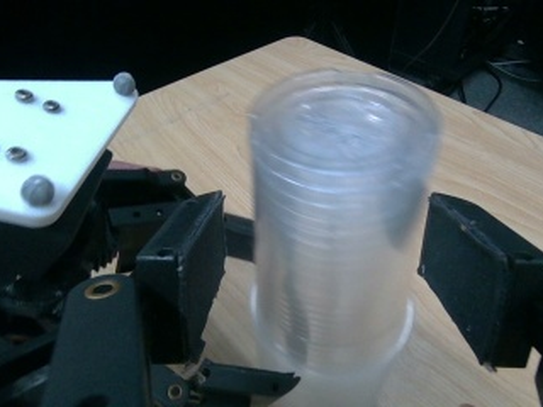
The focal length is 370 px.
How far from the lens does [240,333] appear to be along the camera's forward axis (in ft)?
0.830

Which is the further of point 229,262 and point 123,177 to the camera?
point 229,262

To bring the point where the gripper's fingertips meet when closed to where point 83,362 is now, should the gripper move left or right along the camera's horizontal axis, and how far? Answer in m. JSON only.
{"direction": "left", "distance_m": 0.039}

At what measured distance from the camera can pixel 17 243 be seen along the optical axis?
12.0cm

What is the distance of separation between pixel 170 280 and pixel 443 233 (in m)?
0.064

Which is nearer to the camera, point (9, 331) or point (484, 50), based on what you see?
point (9, 331)

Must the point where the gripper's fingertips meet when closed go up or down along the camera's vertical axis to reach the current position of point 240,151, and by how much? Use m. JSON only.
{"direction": "up", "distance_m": 0.061}

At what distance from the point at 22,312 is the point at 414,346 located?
8.57 inches

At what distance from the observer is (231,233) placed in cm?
17.8

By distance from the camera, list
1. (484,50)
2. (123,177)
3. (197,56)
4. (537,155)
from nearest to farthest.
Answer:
(123,177) → (537,155) → (197,56) → (484,50)

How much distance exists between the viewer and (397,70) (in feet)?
4.994

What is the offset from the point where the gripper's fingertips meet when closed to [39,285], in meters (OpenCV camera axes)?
(-0.091, 0.021, 0.013)

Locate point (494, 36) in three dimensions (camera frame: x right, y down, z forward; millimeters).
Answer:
(987, -739, 1574)

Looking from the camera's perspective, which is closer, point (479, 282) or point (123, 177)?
point (479, 282)

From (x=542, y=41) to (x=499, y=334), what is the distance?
190.4cm

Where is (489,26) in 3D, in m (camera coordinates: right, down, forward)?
(0.927, -0.754, 1.515)

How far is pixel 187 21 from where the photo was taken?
1112 mm

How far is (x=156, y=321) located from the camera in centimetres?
7.2

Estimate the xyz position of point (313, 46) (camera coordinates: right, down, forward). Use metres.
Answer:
(0.064, -0.242, 0.563)

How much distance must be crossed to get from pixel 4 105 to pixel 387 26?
1.610 meters

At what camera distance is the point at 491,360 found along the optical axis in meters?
0.071

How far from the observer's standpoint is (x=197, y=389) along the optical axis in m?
0.131

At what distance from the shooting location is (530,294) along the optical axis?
0.215 feet

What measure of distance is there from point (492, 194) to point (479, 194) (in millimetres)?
12

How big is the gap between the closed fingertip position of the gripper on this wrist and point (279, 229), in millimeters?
12

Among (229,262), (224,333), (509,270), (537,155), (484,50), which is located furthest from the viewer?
(484,50)

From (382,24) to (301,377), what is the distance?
1603 millimetres
